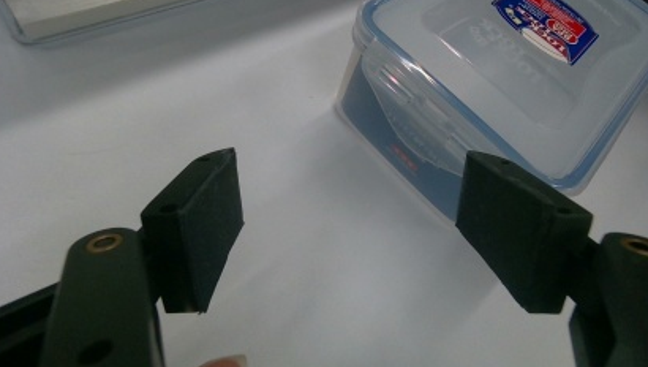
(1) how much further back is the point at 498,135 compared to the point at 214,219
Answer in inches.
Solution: Close to 1.9 inches.
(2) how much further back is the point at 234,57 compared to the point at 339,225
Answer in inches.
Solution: Close to 1.5 inches.
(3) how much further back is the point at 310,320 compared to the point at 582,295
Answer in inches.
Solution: Close to 3.0 inches.
